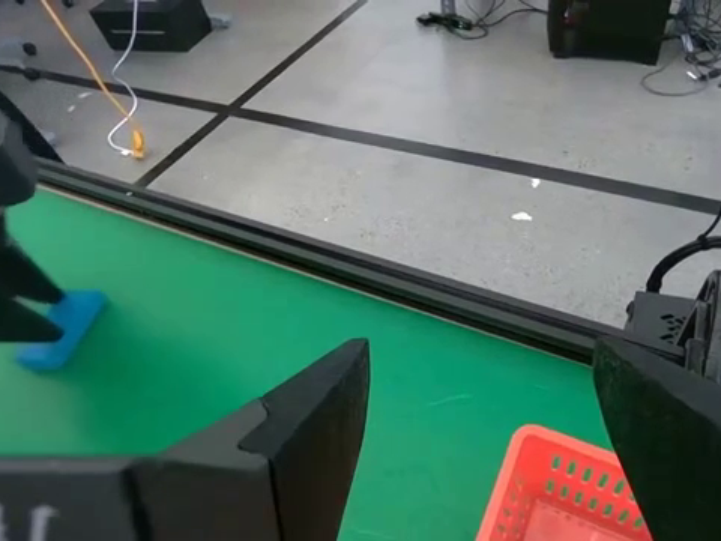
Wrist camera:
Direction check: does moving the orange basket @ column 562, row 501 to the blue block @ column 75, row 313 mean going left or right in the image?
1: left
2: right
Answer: 1
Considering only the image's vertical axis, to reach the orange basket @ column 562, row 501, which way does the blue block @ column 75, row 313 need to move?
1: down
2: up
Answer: 1
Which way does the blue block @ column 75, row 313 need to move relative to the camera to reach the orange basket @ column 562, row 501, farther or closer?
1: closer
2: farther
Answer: 1
